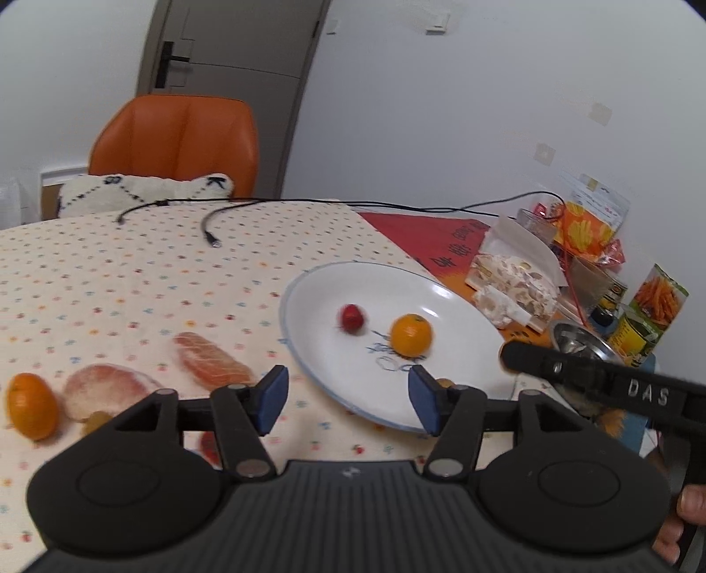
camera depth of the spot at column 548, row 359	14.4 cm
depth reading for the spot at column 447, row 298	33.6 cm
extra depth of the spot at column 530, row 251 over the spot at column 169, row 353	17.5 cm
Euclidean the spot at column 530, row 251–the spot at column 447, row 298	16.6 cm
